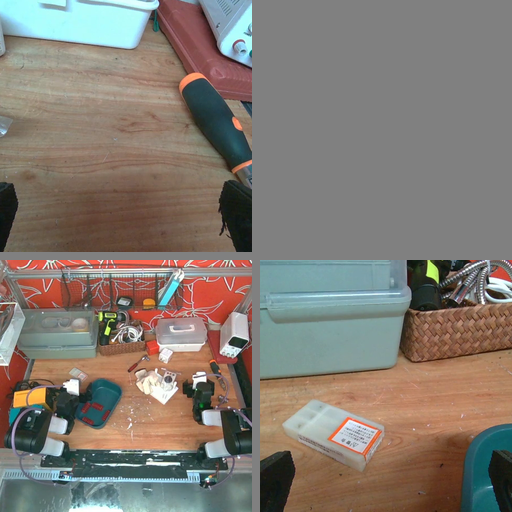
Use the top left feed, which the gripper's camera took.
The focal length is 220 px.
Q: What's the hand-relative offset to the red case at x=213, y=57, in m?
A: 0.119 metres to the right, 0.016 metres up and 0.212 metres forward
Q: Would a move to the left bring the gripper in line with the screwdriver handle at x=218, y=124?
A: no
Q: Can you tell how far the screwdriver handle at x=218, y=124 is from the camera, in m?
A: about 0.219 metres
